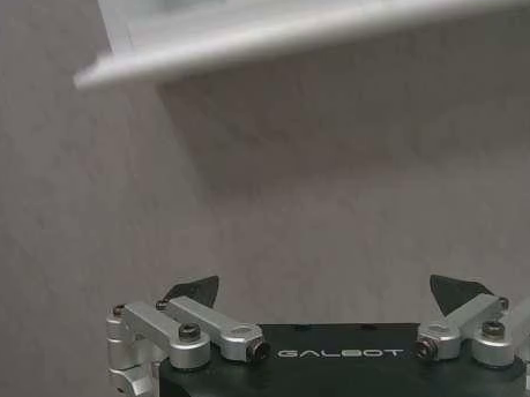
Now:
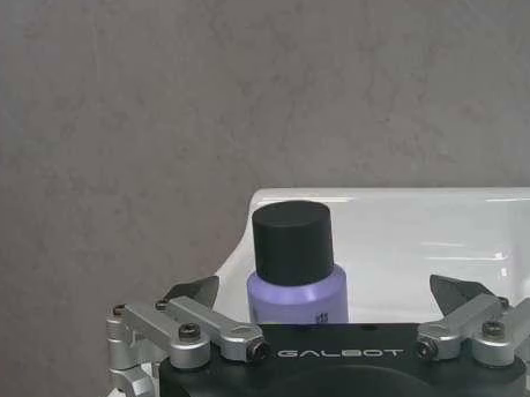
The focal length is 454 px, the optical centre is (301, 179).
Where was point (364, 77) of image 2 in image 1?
[375, 309]
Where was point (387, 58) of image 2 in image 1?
[392, 294]
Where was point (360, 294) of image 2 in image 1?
out of view
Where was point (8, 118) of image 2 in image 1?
[74, 356]
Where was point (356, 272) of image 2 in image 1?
out of view
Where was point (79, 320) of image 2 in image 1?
out of view
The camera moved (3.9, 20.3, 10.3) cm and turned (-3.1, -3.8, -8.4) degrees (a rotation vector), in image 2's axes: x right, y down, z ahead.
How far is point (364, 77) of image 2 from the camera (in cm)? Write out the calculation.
Match in image 1: (375, 309)
Lens distortion: small
With the camera's turn undone = (375, 309) rotated by (3.1, 3.8, 8.4) degrees = (387, 296)
Disparity in y = 296 − 77 = 219 px
Pixels from centre = 296 − 179 = 117 px
Depth = (focal length × move down − pixels from centre × move ahead) ÷ disparity = (454 × 20.3 − 117 × 10.3) ÷ 219 = (9216.2 − 1205.1) ÷ 219 = 8011.1 ÷ 219 = 36.6 cm
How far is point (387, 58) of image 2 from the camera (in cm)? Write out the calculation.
Match in image 1: (392, 294)
Lens distortion: small
With the camera's turn undone = (392, 294) rotated by (3.1, 3.8, 8.4) degrees = (406, 284)
Disparity in y = 284 − 58 = 226 px
Pixels from centre = 284 − 179 = 105 px
Depth = (focal length × move down − pixels from centre × move ahead) ÷ disparity = (454 × 20.3 − 105 × 10.3) ÷ 226 = (9216.2 − 1081.5) ÷ 226 = 8134.7 ÷ 226 = 36.0 cm
